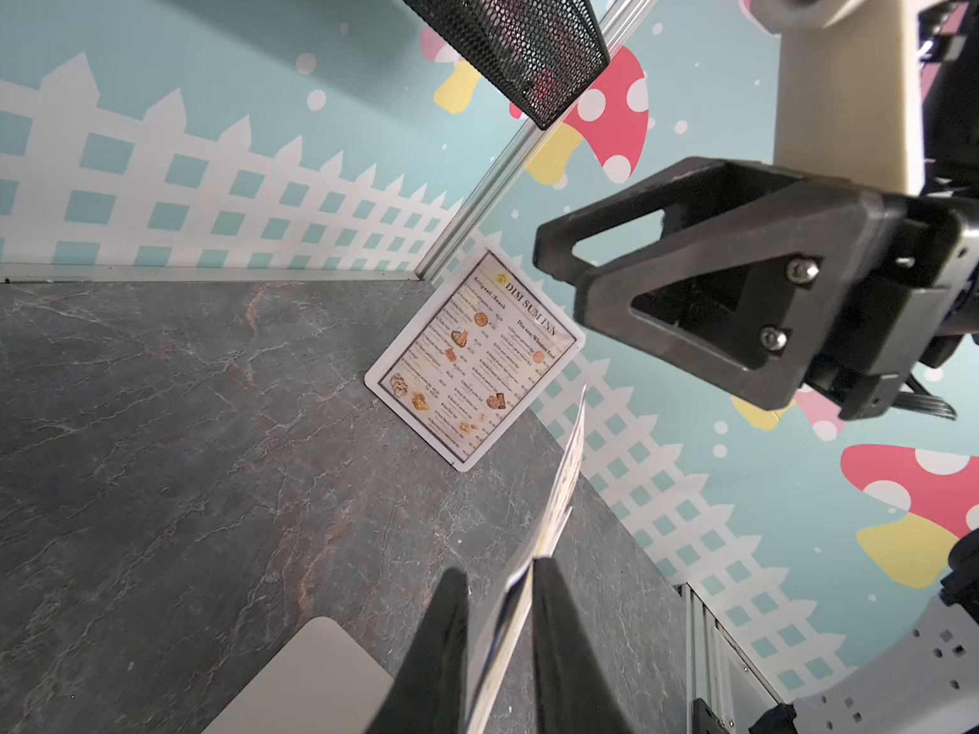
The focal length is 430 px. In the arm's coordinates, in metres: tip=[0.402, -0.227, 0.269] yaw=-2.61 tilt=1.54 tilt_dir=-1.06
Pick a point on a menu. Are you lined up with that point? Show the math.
Menu: at (495, 339)
Going straight down, the gripper lands at: (494, 591)
Gap right in the image: about 0.092 m
Gap up in the image: about 0.385 m
Image right, in the arm's axes = (cos(yaw), sin(yaw)) = (cos(-2.61), sin(-2.61)) = (-0.862, -0.507)
Image up, in the arm's axes = (-sin(yaw), cos(yaw)) = (0.507, -0.862)
Move = gap right * image right + gap up * image up = 0.092 * (-0.862, -0.507) + 0.385 * (0.507, -0.862) = (0.116, -0.379) m
Target = tip + move = (0.402, -0.227) + (0.116, -0.379) = (0.518, -0.606) m
Length of the move = sqrt(0.116^2 + (-0.379)^2) = 0.396 m
Lined up (within 0.02 m)? 0.396 >= 0.02, so no
